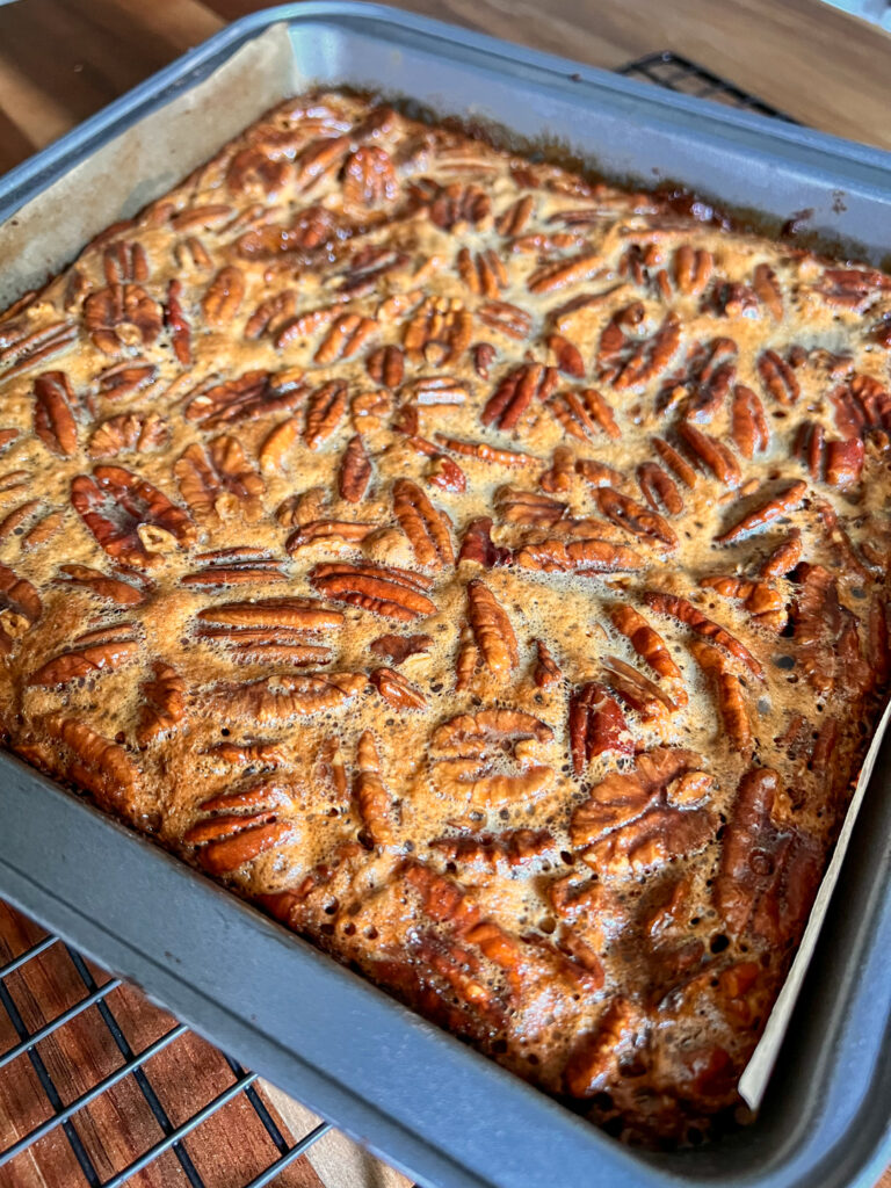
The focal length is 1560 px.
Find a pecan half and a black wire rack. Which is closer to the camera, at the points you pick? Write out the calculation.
Pecan half: at (763, 864), depth ≈ 27.0 cm
Black wire rack: at (695, 84), depth ≈ 40.5 cm
Depths: 27.0 < 40.5
Closer: pecan half
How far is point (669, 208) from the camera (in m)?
0.364
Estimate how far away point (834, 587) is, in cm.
30.1
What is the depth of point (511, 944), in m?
0.263
